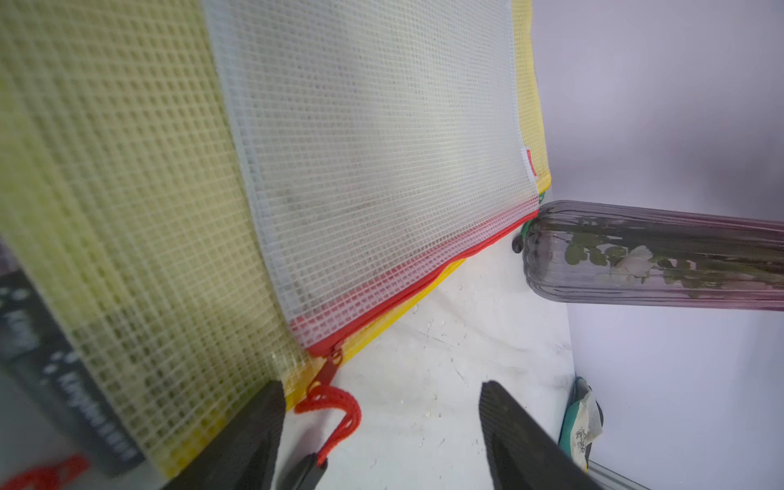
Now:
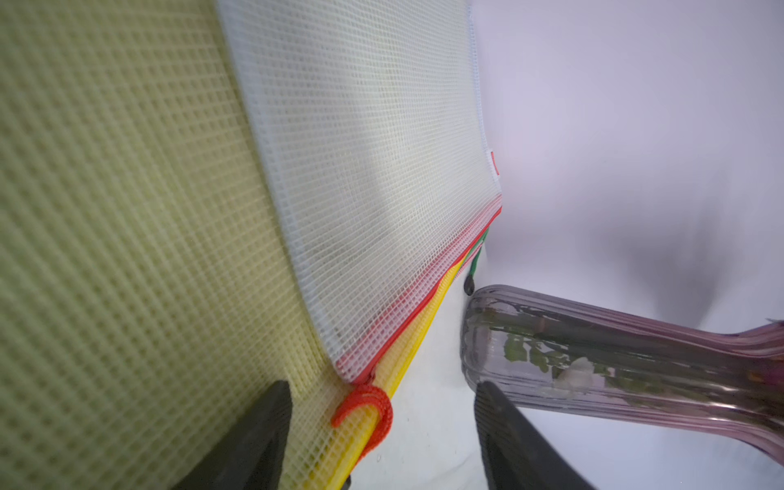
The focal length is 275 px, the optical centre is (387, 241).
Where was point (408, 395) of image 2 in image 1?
[484, 258]
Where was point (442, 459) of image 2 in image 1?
[508, 330]
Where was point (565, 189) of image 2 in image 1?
[634, 109]
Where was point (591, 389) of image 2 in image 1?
[650, 275]
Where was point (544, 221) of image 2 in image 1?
[611, 146]
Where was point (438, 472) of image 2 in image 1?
[505, 337]
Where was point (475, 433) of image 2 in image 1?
[536, 334]
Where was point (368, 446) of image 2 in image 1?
[464, 252]
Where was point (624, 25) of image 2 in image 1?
out of view
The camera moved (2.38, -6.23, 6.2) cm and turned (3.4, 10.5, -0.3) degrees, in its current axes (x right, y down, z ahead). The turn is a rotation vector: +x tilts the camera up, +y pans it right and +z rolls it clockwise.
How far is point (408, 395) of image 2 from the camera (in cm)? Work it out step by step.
In image 1: (484, 258)
Lens distortion: small, but non-square pixels can throw off triangulation
Depth: about 16.9 cm
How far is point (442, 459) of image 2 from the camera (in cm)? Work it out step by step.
In image 1: (508, 330)
Lens distortion: small, but non-square pixels can throw off triangulation
Depth: about 21.2 cm
